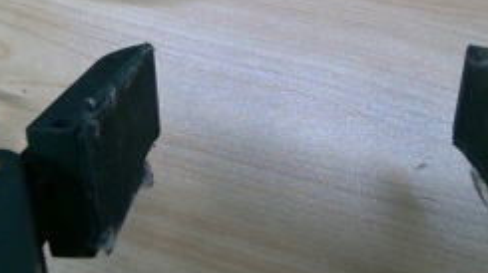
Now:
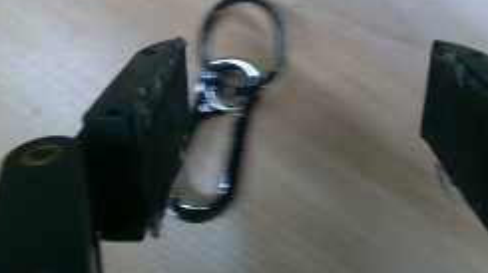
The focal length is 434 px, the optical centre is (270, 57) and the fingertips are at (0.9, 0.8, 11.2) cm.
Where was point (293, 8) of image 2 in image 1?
[16, 92]
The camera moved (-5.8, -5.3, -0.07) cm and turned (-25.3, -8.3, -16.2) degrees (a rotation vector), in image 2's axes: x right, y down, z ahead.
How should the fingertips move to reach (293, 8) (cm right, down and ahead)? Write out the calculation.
In image 1: (16, 92)
Lens distortion: small
Without the rotation = (16, 92) rotated by (25.3, 8.3, 16.2) degrees = (102, -168)
Parallax in x = 102 - 293 = -191 px
Pixels from centre = 102 - 270 = -168 px
Depth = (focal length · move right - pixels from centre · move ahead) / parallax = (434 · (-5.8) - (-168) · (-0.07)) / (-191) = (-2517.2 - 11.76) / (-191) = -2528.96 / (-191) = 13.2 cm
Right of the camera = (x - centre x) · depth / focal length = (293 - 270) · 13.2 / 434 = 0.7 cm
Down from the camera = (y - centre y) · depth / focal length = (8 - 57) · 13.2 / 434 = -1.5 cm
Offset = (right, down, depth) - fingertips = (0.7, -1.5, 13.2) - (0.9, 0.8, 11.2) = (-0.2, -2.3, 2.0) cm
Would the fingertips close on that exact spot? no
